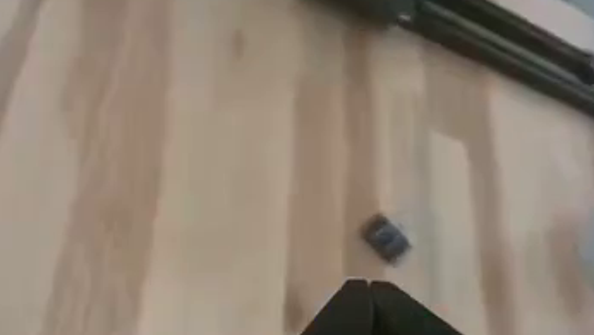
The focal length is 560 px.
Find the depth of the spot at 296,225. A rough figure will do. It's 38 centimeters away.
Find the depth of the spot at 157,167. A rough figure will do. It's 34 centimeters away.
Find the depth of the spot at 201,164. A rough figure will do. It's 36 centimeters away.
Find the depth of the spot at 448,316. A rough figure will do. It's 41 centimeters away.
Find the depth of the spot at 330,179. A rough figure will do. It's 41 centimeters away.
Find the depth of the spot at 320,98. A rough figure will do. It's 43 centimeters away.
